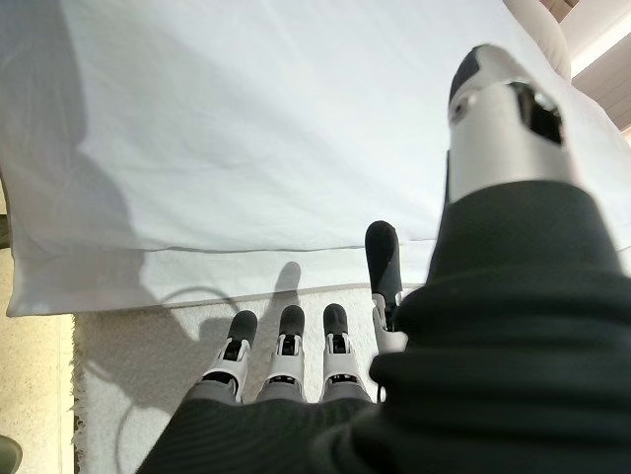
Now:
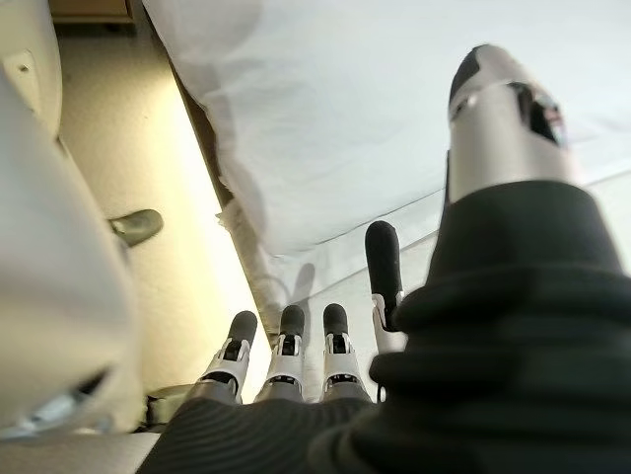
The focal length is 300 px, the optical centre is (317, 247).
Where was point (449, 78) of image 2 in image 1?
[314, 149]
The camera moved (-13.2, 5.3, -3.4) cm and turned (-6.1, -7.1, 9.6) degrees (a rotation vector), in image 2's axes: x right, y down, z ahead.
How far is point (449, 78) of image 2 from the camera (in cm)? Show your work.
Same point in image 1: (314, 149)
Lens distortion: small
Without the rotation = (314, 149) rotated by (6.1, 7.1, -9.6) degrees = (332, 111)
Shift in x = 332 - 449 = -117 px
Pixels from centre = 332 - 317 = 15 px
Depth = (focal length * move right - pixels from centre * move ahead) / shift = (300 * (-13.2) - 15 * (-3.4)) / (-117) = (-3960 - (-51)) / (-117) = -3909 / (-117) = 33.4 cm
